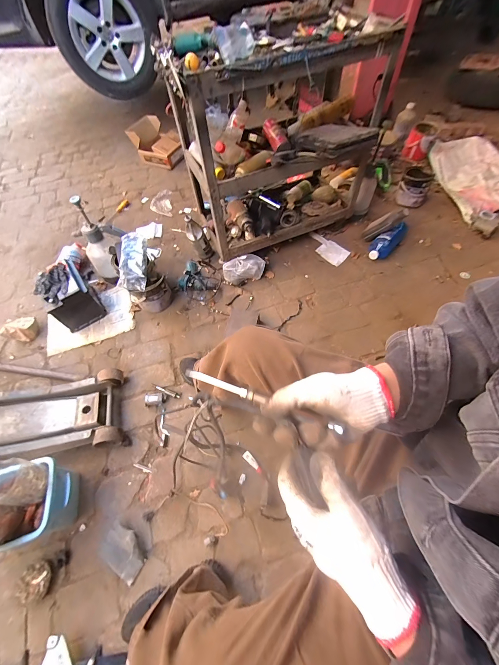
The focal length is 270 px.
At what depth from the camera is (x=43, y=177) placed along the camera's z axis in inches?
64.85

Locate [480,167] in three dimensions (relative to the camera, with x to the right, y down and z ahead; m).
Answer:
(1.433, -1.021, 1.674)

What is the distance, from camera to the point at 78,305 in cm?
107.8

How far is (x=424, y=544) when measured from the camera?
7.99 inches

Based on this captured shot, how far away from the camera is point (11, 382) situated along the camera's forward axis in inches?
40.90

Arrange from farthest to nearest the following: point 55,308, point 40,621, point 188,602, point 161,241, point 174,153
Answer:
1. point 174,153
2. point 161,241
3. point 55,308
4. point 40,621
5. point 188,602

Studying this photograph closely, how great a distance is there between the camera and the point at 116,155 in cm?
170.7

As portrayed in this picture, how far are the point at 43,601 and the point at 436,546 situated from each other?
102.0cm

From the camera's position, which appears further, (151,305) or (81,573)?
(151,305)

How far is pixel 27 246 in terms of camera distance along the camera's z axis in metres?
1.40

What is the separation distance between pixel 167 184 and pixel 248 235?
74.3cm

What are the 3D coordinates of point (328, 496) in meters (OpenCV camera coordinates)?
(0.073, 0.153, 0.251)

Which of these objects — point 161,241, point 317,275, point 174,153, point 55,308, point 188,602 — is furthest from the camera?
point 174,153

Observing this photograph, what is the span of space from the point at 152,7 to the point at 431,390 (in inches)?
78.80

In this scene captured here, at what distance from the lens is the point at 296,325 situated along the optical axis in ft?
3.70

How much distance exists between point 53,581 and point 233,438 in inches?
23.93

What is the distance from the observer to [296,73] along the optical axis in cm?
74.8

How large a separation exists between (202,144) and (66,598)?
1315mm

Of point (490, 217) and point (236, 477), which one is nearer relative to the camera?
point (236, 477)

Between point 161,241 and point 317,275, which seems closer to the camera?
point 317,275

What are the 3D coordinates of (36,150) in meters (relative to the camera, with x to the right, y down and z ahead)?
(-1.444, -1.238, 1.833)

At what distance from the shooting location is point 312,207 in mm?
1281

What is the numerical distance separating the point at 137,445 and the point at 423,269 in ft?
4.64
